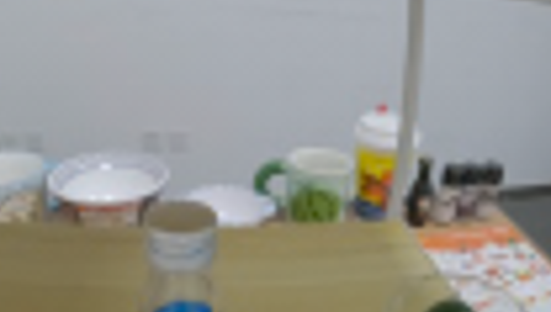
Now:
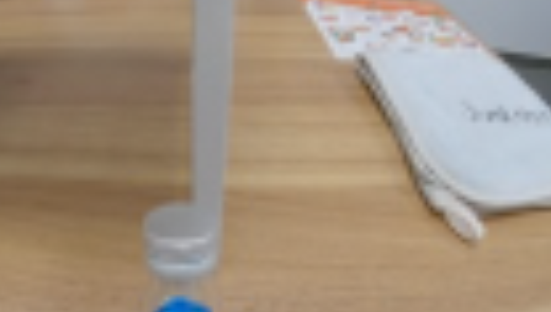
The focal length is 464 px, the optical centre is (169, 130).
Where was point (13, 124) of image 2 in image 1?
out of view
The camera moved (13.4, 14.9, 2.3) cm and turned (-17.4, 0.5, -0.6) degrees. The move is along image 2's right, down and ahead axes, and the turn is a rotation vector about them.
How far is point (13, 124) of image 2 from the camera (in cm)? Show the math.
In image 1: out of view, so can't triangulate
Depth by eye ≈ 32.1 cm
